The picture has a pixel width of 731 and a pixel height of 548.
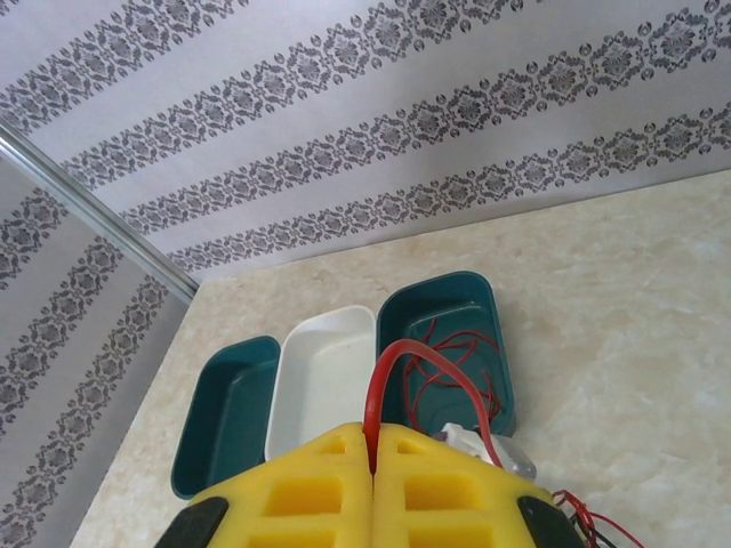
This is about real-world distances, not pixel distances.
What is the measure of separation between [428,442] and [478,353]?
54.3 centimetres

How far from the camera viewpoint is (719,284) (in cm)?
51.4

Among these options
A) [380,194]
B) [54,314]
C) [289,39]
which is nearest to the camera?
[289,39]

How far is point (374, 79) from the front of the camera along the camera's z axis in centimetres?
60.0

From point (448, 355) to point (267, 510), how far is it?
22.75 inches

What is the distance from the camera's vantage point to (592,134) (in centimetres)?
60.0

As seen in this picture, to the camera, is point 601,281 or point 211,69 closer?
point 601,281

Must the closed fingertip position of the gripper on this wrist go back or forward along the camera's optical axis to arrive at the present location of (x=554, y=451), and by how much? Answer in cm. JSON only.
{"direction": "forward", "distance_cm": 39.5}

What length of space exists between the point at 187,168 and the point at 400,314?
1.504 feet

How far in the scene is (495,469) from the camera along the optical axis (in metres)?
0.072

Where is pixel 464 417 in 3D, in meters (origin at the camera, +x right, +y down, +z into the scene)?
(0.122, 0.172, 0.556)

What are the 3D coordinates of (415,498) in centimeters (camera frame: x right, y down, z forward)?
(0.8, 3.5, 7.1)

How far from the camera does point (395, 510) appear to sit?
0.060 metres

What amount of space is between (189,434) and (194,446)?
0.021m

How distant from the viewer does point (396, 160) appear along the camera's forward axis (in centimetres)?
69.7

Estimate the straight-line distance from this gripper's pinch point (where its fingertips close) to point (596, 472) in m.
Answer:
0.464

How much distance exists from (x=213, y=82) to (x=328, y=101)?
0.564ft

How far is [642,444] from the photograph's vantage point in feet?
1.487

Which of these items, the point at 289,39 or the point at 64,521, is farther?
the point at 64,521

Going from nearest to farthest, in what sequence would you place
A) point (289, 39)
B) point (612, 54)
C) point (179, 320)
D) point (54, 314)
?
point (612, 54) < point (289, 39) < point (54, 314) < point (179, 320)

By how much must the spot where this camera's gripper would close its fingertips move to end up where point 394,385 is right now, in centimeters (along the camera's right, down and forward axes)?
(3.8, 10.8, 51.2)

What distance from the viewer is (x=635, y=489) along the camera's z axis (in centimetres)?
43.4

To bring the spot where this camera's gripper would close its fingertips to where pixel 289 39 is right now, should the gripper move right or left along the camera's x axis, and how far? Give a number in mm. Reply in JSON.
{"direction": "left", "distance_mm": 99}

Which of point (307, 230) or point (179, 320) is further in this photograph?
point (179, 320)

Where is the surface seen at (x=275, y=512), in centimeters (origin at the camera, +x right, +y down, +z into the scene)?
(-1.3, 3.5, 6.6)

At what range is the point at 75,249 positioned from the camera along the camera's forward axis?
0.876 m

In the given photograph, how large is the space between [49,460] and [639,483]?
90.0 centimetres
